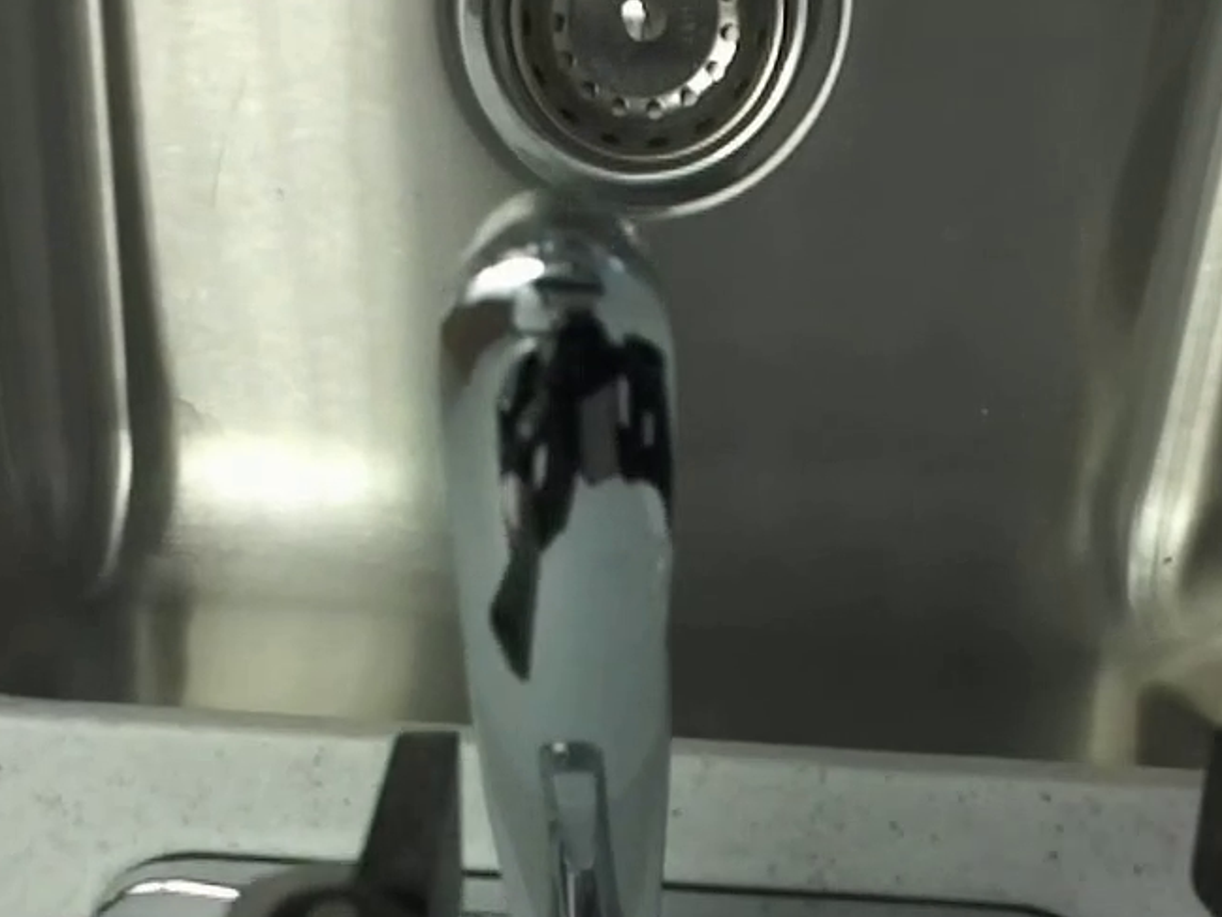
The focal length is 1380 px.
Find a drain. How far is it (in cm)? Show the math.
Position in the image: (648, 27)
Edges: (462, 64), (836, 64)
Size in pixels = 836 - 462 = 374 px
Physical size ≈ 11.2 cm
Depth = focal length * physical size / size in pixels = 1380 * 11.2 / 374 = 41.3 cm
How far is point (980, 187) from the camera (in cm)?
42.0
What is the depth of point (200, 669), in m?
0.42
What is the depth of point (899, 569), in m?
0.45
